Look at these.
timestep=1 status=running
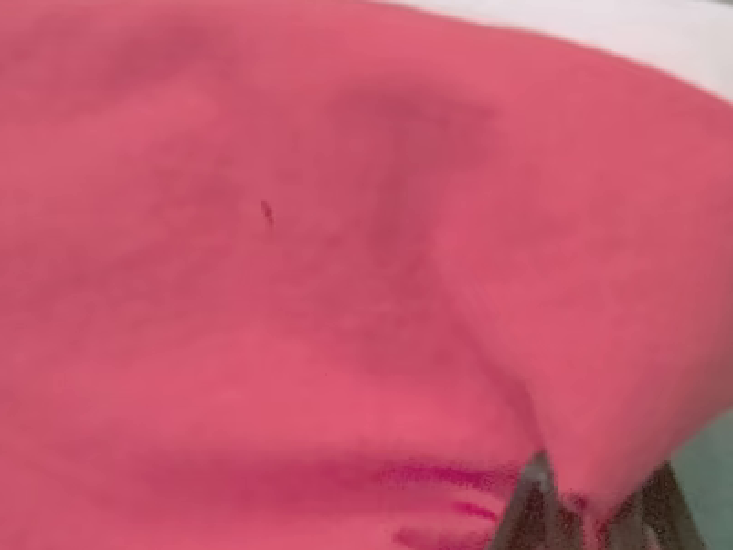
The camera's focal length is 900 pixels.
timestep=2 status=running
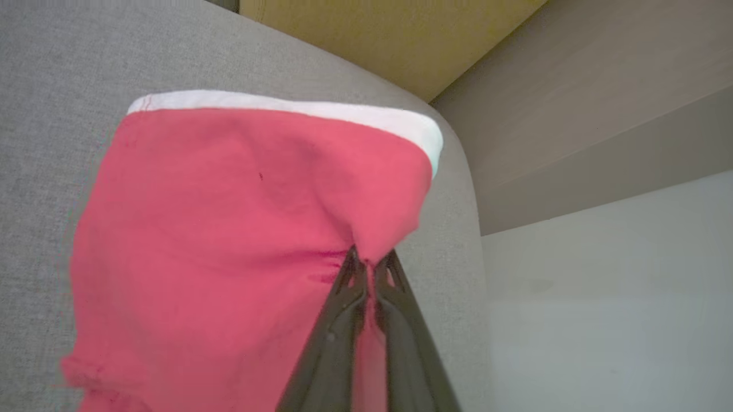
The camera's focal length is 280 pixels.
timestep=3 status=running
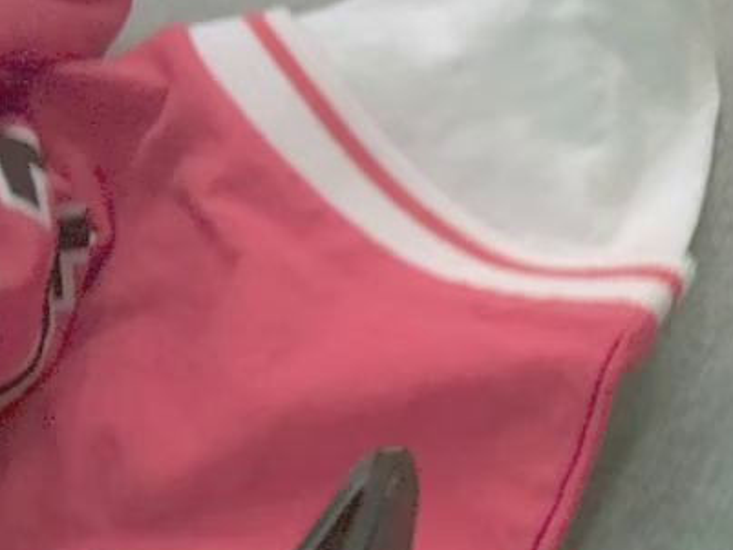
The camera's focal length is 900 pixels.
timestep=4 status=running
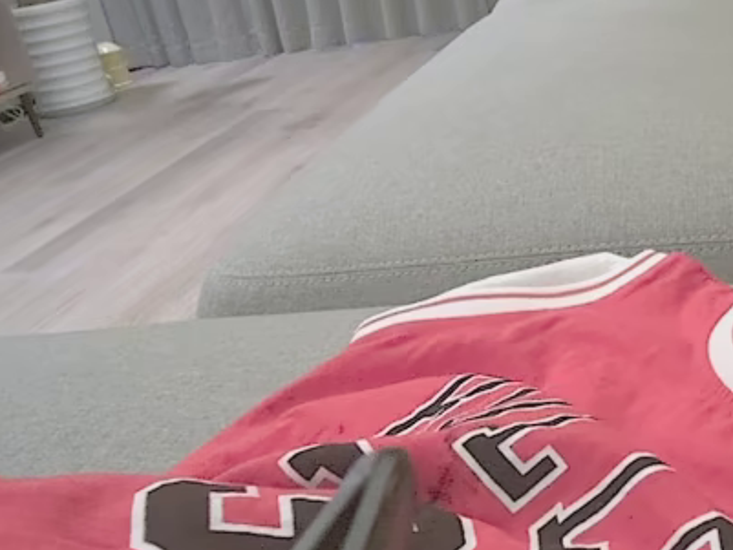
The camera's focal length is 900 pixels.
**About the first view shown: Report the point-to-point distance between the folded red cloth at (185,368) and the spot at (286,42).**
Measured in 3D, the distance from the folded red cloth at (185,368) to the spot at (286,42) is 0.051 meters.

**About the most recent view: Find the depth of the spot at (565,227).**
The depth at the spot at (565,227) is 0.607 meters.

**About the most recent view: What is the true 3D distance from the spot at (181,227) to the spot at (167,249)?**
The estimated distance from the spot at (167,249) to the spot at (181,227) is 0.134 meters.

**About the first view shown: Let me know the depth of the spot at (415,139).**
The z-distance from the camera to the spot at (415,139) is 0.130 meters.

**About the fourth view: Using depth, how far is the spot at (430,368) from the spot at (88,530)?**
The Euclidean distance from the spot at (430,368) to the spot at (88,530) measures 0.149 meters.

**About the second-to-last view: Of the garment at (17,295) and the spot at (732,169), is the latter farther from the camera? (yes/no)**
yes

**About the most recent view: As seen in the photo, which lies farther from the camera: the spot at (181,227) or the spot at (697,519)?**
Of the spot at (181,227) and the spot at (697,519), the one farther from the camera is the spot at (181,227).

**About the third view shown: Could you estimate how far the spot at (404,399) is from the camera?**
From the lens, the spot at (404,399) is about 0.140 meters away.

